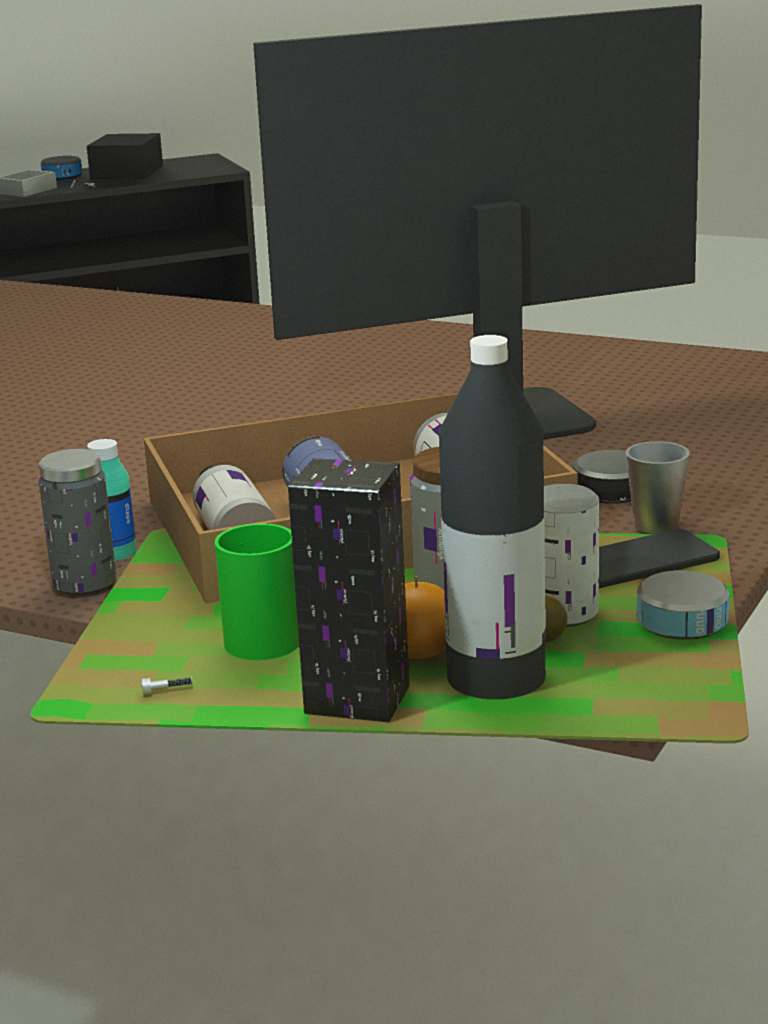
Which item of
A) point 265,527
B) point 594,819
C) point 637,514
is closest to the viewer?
point 265,527

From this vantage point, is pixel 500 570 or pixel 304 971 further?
pixel 304 971

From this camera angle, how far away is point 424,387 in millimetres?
2311

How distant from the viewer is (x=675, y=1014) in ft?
7.33

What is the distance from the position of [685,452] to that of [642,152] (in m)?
0.48

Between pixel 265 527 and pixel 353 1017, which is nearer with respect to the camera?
pixel 265 527

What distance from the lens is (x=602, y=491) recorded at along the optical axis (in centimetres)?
189.4

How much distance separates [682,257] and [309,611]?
937 mm

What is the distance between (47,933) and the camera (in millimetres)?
2459

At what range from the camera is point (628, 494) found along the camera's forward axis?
189.5cm

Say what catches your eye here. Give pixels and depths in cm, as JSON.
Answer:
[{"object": "cup", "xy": [657, 484], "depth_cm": 178.2}, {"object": "mug", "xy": [257, 591], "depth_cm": 155.6}]

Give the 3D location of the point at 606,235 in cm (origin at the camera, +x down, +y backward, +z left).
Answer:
(-34.1, -212.1, -27.5)

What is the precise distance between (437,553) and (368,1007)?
885 mm

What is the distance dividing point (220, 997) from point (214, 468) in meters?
0.83

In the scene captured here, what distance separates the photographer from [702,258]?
5.85 meters

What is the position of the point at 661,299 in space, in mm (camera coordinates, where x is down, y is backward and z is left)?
(-668, -5400, -872)

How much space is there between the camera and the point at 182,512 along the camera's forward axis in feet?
5.74

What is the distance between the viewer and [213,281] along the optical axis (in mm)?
3870
